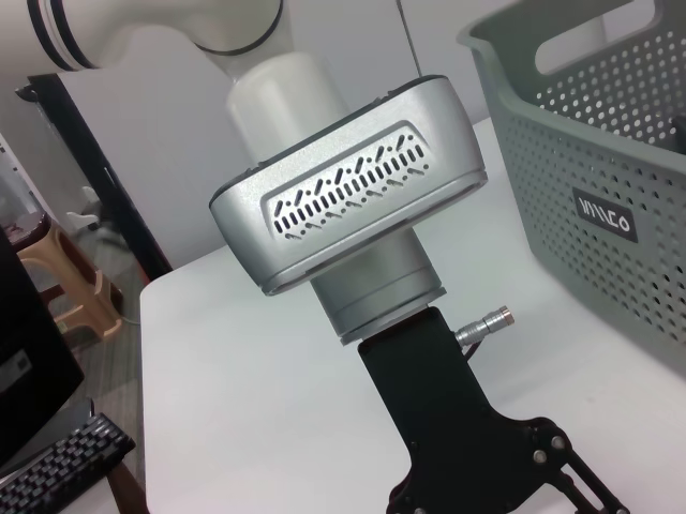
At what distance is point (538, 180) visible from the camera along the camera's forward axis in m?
0.44

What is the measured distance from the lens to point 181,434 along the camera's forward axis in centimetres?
52.3

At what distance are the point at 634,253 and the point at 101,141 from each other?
2.025 feet

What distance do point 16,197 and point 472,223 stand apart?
8.992 ft

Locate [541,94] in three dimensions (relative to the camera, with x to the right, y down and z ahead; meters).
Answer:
(0.155, -0.134, 0.527)

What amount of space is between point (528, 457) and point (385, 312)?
0.289 feet

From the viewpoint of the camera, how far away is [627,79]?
0.54 meters

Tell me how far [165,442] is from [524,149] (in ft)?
1.16

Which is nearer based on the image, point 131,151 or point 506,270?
point 506,270

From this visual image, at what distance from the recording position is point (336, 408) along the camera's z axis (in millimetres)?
478

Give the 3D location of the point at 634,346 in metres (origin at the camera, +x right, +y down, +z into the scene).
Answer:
(0.183, 0.055, 0.422)

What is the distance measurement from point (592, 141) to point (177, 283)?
0.54 metres

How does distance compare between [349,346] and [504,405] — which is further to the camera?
[349,346]

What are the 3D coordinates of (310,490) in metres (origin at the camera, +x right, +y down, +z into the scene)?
(-0.025, 0.148, 0.421)

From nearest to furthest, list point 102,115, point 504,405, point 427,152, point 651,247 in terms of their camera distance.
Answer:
point 427,152, point 651,247, point 504,405, point 102,115

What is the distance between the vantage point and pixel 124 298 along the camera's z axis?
99.92 inches

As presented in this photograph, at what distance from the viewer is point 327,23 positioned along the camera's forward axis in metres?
0.76

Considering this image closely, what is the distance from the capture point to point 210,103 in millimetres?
774

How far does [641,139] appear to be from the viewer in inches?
22.22

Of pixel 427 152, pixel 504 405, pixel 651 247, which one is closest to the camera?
pixel 427 152

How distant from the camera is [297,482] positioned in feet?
1.42
